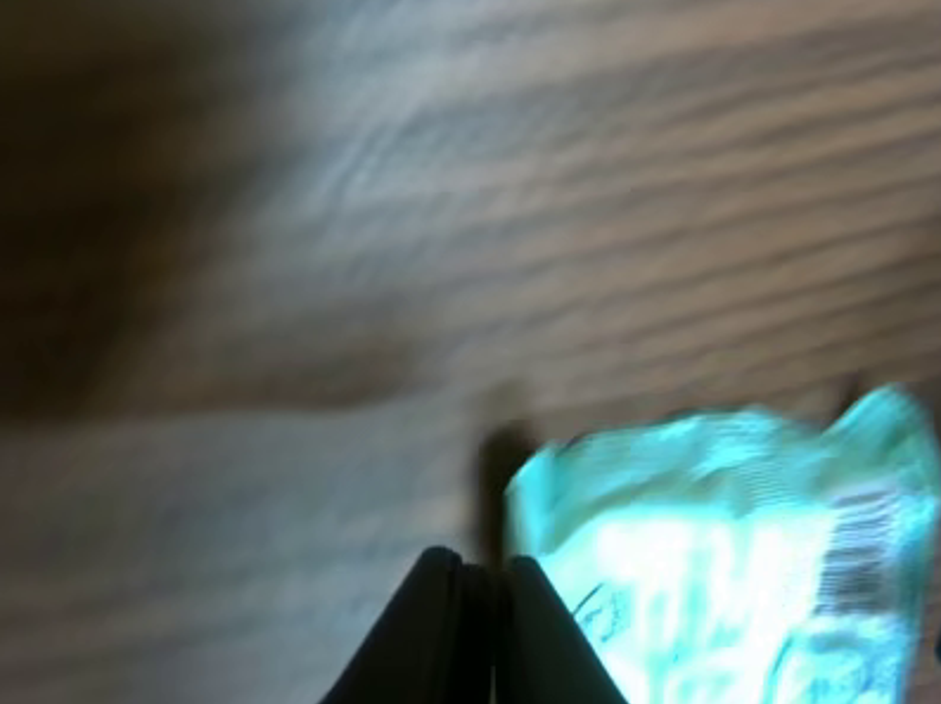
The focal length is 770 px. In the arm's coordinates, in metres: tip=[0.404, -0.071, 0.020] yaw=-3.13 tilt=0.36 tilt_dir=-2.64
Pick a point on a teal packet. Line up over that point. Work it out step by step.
Teal packet: at (724, 529)
Going straight down, the gripper lands at: (419, 483)
Error right in the image ≈ 0.051 m
Error up in the image ≈ -0.014 m
Image right, in the arm's axes = (cos(yaw), sin(yaw)) = (cos(-3.13), sin(-3.13)) = (-1.000, -0.012)
Image up, in the arm's axes = (-sin(yaw), cos(yaw)) = (0.012, -1.000)
Move = error right × image right + error up × image up = 0.051 × (-1.000, -0.012) + (-0.014) × (0.012, -1.000) = (-0.051, 0.013) m
Target = tip + move = (0.404, -0.071) + (-0.051, 0.013) = (0.353, -0.058) m
Length of the move = √((-0.051)² + 0.013²) = 0.053 m
Lined up already (within 0.02 m)? 0.053 ≥ 0.02, so no
